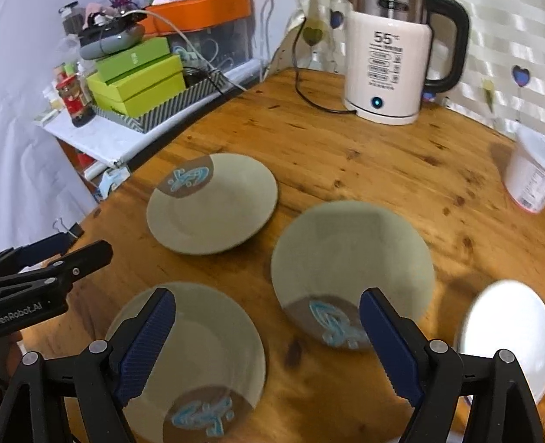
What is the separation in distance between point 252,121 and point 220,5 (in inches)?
12.83

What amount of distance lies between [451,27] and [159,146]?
1.915 feet

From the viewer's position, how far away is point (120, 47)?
0.39m

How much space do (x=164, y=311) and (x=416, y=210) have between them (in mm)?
285

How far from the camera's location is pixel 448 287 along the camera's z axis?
0.716 feet

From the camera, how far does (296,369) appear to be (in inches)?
7.55

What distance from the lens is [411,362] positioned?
6.6cm

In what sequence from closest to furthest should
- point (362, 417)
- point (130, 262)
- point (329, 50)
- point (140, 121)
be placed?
point (362, 417)
point (130, 262)
point (140, 121)
point (329, 50)

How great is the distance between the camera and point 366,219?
0.26 metres

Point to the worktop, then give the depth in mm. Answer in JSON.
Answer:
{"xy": [353, 158], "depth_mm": 342}

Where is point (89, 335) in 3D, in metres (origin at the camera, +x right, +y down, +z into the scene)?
(-0.191, 0.121, 0.212)

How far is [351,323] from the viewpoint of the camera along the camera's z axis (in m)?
0.20

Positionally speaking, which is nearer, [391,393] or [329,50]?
[391,393]

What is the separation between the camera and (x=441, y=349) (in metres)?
0.07

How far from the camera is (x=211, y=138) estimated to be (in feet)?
1.30

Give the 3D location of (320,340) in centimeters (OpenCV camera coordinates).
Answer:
(3.7, 9.1, 18.7)

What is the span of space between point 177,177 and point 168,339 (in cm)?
19.8

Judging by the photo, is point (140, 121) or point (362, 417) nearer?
point (362, 417)
